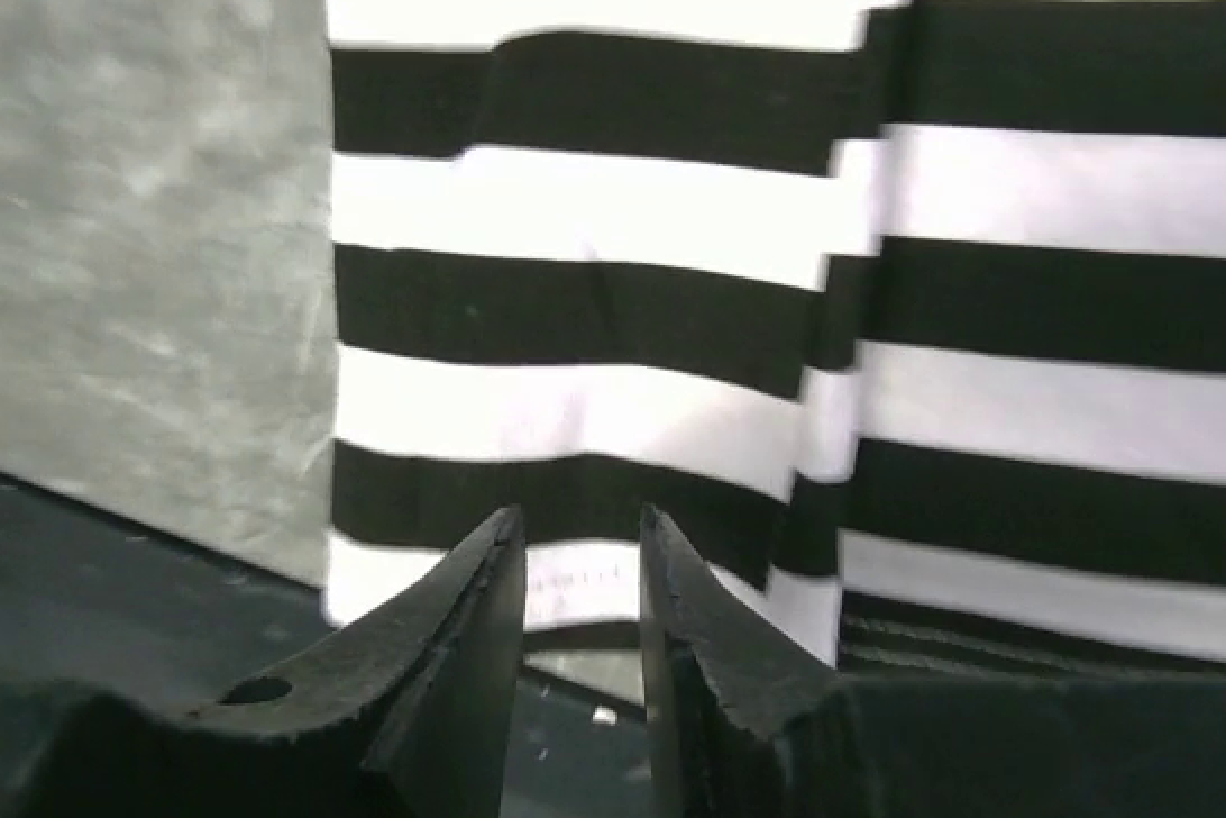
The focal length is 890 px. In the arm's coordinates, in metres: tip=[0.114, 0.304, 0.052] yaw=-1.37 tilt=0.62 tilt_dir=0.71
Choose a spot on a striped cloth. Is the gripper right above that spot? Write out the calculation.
Striped cloth: at (858, 232)
Where the gripper would land: (637, 466)
Offset right in the image ≈ 0.038 m
Offset up in the image ≈ 0.047 m
Image right, in the arm's axes = (cos(yaw), sin(yaw)) = (cos(-1.37), sin(-1.37)) = (0.199, -0.980)
Image up, in the arm's axes = (-sin(yaw), cos(yaw)) = (0.980, 0.199)
Move = offset right × image right + offset up × image up = 0.038 × (0.199, -0.980) + 0.047 × (0.980, 0.199) = (0.054, -0.028) m
New position = tip + move = (0.114, 0.304) + (0.054, -0.028) = (0.168, 0.276) m
Length of the move = √(0.054² + (-0.028)²) = 0.061 m
Lined up (within 0.02 m)? 0.061 ≥ 0.02, so no
